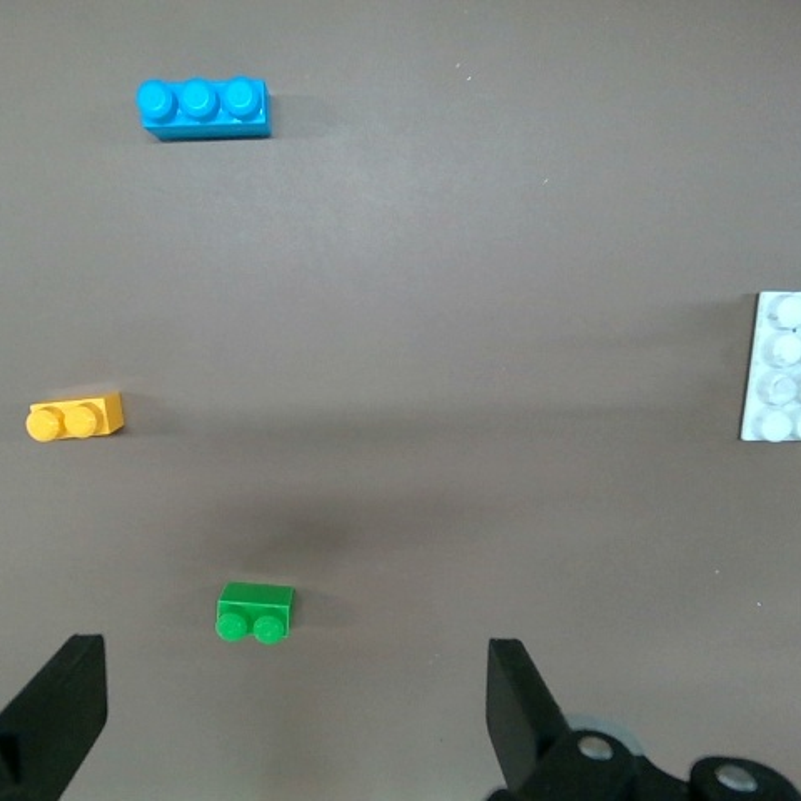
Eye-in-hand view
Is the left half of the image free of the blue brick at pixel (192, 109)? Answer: no
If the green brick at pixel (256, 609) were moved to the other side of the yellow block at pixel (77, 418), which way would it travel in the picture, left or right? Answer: left
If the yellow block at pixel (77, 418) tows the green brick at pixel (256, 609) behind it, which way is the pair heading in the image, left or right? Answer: left
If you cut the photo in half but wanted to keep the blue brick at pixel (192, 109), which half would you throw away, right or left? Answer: right
